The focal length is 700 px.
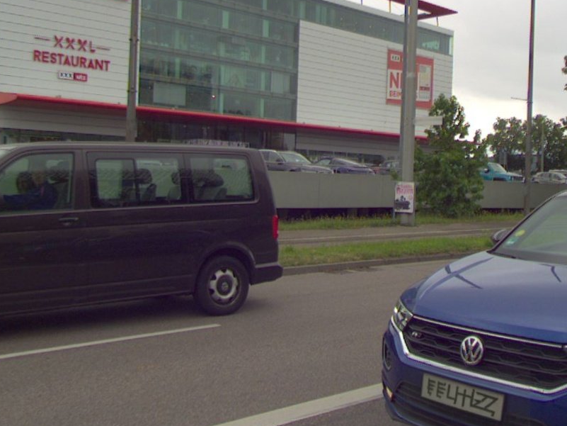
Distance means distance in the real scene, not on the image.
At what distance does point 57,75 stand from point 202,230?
2769 inches

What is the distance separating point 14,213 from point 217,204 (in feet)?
7.49

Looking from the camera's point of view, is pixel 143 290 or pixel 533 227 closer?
pixel 533 227

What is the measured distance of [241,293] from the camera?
8387 millimetres

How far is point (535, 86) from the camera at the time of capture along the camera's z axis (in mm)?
25440

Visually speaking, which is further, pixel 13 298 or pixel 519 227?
pixel 13 298

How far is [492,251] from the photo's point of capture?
15.1 ft

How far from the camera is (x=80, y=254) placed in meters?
7.13

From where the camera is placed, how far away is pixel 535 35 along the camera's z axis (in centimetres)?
2520

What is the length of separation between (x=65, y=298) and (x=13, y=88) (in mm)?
69065

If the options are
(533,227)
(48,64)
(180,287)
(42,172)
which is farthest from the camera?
(48,64)

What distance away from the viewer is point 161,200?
305 inches

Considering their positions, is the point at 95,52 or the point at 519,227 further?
the point at 95,52

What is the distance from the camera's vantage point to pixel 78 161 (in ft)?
23.8

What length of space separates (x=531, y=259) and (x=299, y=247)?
940 cm

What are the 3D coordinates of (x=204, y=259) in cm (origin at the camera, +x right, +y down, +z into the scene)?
(-92, 51, 824)

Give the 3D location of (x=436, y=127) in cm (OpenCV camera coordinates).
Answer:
(533, -287, 2425)

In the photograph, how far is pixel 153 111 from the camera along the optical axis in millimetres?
74636

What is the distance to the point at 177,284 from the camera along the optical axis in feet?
25.7

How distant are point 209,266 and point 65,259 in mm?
1679

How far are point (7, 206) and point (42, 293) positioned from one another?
875mm

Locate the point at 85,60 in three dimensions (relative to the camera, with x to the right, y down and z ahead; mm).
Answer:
(-21169, -15697, 75084)

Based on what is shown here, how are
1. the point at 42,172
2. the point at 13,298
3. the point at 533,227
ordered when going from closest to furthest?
the point at 533,227, the point at 13,298, the point at 42,172
